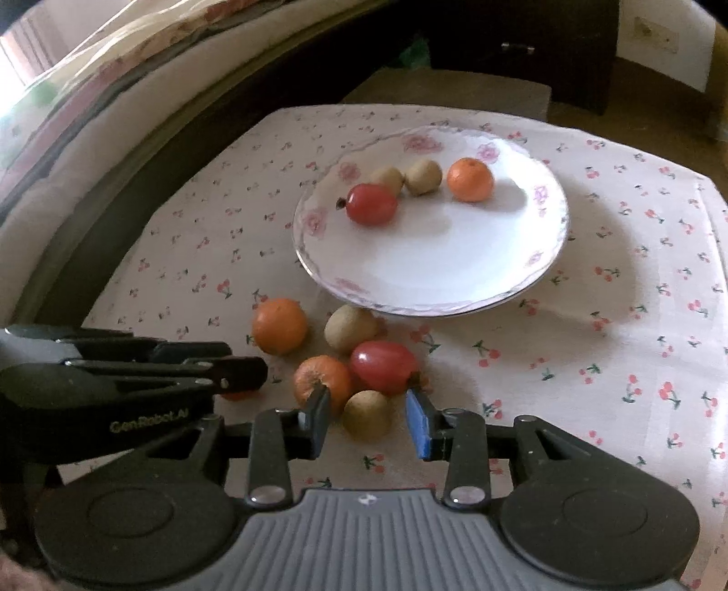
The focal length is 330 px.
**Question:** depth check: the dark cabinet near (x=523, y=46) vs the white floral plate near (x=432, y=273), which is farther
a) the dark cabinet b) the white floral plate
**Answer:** a

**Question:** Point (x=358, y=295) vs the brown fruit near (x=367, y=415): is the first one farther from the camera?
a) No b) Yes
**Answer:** b

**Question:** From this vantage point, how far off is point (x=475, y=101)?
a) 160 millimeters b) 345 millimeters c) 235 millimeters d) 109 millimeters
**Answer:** b

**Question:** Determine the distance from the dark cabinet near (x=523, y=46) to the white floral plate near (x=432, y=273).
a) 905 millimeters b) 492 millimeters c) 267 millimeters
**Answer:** a

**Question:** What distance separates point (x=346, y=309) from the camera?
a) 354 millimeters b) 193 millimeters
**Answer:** b

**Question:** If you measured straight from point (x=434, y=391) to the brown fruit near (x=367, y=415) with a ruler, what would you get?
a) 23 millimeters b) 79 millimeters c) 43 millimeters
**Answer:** c

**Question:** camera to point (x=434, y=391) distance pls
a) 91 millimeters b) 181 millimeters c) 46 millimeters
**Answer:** b

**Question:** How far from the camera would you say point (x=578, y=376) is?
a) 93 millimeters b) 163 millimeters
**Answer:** b

